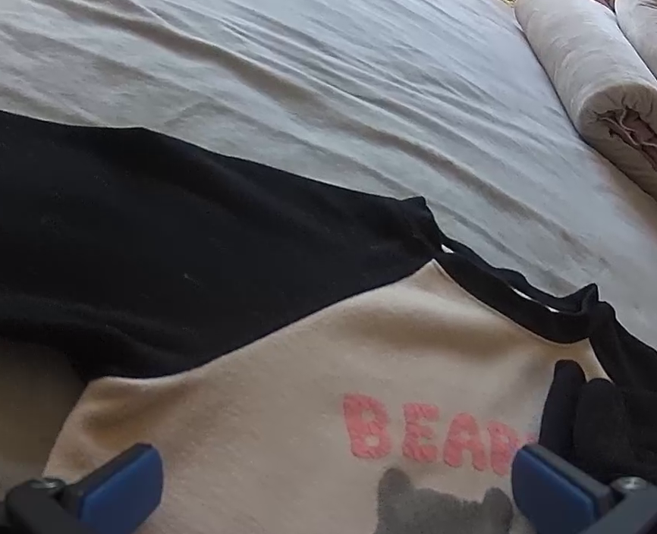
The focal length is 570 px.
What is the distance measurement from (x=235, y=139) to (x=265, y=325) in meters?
0.133

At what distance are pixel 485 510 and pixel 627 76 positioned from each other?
676 mm

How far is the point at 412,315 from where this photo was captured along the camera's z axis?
10.21 inches

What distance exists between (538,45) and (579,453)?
888mm

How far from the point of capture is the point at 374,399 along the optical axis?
0.718ft

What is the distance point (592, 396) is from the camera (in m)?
0.285

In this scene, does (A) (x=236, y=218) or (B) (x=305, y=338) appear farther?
(A) (x=236, y=218)

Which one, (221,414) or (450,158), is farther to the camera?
(450,158)

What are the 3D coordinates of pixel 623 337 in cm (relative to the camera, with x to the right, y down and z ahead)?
(20.8, 4.6, 35.9)

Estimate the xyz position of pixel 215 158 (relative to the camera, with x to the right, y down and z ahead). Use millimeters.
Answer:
(-56, -54, 274)

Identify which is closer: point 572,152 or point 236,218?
point 236,218

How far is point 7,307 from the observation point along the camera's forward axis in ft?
0.519

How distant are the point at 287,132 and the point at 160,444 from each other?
22.3 centimetres

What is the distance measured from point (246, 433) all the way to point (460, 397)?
10.7 cm

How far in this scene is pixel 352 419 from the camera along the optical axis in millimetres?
207

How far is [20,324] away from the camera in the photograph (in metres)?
0.157

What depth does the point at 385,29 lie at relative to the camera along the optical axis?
0.595 metres

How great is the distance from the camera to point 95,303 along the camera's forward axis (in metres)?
0.184

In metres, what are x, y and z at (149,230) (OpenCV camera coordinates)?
(-0.072, -0.016, 0.223)

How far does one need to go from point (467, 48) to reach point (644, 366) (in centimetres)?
53.1

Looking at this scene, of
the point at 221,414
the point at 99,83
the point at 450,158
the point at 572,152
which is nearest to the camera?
the point at 221,414

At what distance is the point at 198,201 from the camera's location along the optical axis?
25.0cm

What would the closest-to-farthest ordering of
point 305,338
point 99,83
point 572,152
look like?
1. point 305,338
2. point 99,83
3. point 572,152
